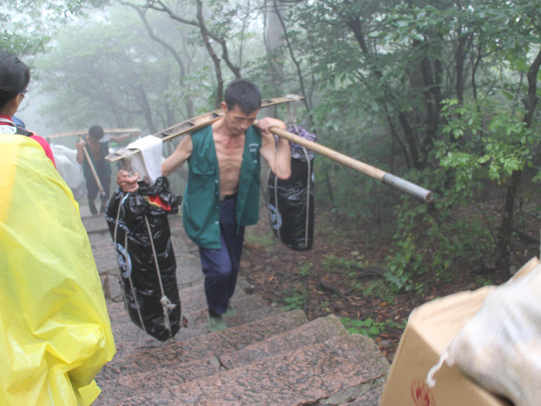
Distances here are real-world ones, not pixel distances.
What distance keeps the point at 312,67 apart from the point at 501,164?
283 cm

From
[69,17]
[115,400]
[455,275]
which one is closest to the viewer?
[115,400]

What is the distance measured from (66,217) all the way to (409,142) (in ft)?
14.3

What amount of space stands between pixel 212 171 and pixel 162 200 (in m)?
0.56

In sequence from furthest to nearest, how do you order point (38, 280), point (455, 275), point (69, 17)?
point (69, 17) > point (455, 275) > point (38, 280)

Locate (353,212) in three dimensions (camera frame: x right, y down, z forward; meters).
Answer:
(1.18, 0.14, 5.86)

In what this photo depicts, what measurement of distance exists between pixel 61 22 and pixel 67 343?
462cm

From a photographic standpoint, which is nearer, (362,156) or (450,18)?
(450,18)

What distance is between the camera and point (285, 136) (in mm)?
3022

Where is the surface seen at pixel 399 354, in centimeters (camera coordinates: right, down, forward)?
(38, 45, 120)

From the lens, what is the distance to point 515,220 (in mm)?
4095

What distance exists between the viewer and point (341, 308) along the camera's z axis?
3.87m

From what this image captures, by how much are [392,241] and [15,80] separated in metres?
4.42

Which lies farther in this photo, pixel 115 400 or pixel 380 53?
pixel 380 53

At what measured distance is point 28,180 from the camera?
3.92 ft

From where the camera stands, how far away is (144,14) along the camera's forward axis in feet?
28.1

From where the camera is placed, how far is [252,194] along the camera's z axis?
328cm

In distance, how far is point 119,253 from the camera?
2.52m

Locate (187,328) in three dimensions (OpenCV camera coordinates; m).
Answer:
(-0.67, 1.01, 3.34)

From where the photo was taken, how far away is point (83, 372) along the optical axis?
131 centimetres

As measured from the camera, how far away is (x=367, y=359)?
2229 mm

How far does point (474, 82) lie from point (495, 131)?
0.92 m

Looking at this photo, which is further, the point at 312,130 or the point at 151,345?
the point at 312,130
